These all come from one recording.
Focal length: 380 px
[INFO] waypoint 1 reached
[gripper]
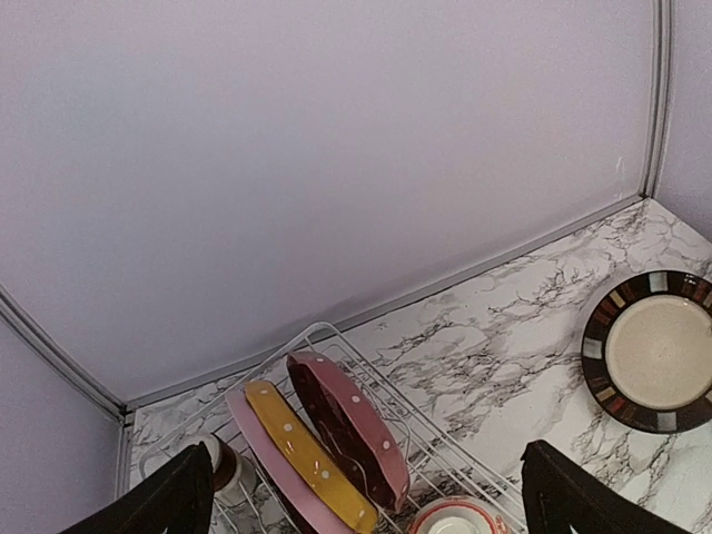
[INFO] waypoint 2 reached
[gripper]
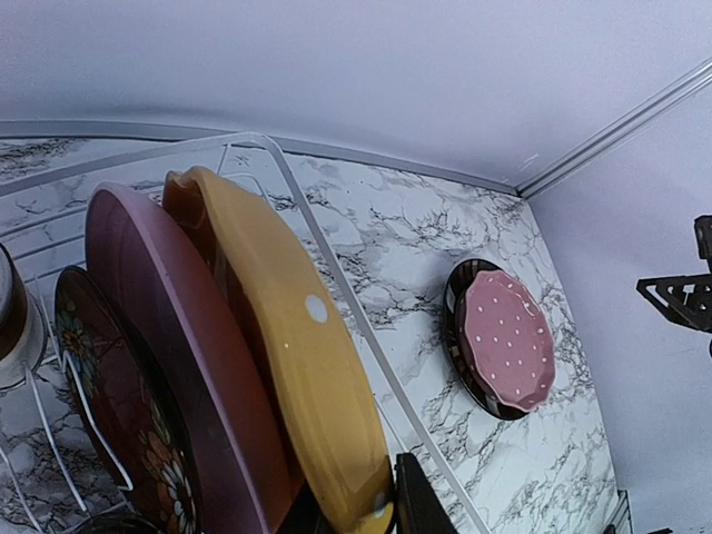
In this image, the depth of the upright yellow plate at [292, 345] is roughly 71mm.
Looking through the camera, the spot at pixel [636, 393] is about 592mm away.
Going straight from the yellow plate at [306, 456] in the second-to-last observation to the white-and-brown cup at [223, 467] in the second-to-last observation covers 165mm.
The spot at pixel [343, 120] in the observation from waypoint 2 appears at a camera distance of 445mm.
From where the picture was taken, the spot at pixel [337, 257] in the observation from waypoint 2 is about 400mm away.
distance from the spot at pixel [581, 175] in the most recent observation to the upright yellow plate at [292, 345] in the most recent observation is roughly 814mm
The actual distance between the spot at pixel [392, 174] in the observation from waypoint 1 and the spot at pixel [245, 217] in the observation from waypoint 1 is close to 204mm.
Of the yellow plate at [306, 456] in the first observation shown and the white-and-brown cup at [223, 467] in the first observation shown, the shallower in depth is the yellow plate.
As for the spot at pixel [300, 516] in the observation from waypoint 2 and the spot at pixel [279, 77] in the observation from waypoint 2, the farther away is the spot at pixel [279, 77] in the observation from waypoint 2.
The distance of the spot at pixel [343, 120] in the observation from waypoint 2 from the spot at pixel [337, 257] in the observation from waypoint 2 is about 181mm.
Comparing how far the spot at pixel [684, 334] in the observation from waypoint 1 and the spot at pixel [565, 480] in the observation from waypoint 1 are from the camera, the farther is the spot at pixel [684, 334] in the observation from waypoint 1.
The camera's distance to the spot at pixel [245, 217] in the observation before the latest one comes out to 473mm.
